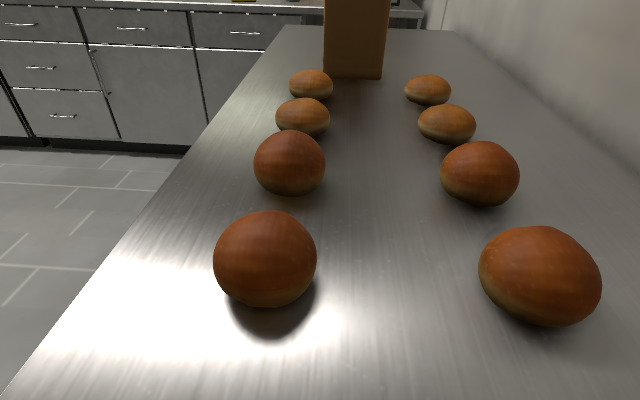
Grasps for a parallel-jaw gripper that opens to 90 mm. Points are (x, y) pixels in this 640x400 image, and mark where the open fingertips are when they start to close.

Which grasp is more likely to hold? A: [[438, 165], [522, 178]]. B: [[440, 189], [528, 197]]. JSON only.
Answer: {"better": "A", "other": "slips"}

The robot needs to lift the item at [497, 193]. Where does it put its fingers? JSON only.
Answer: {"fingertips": [[438, 167], [522, 177]]}

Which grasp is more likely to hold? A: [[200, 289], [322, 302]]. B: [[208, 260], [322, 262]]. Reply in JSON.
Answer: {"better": "B", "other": "slips"}

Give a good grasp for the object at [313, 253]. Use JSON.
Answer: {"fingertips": [[209, 276], [317, 242]]}

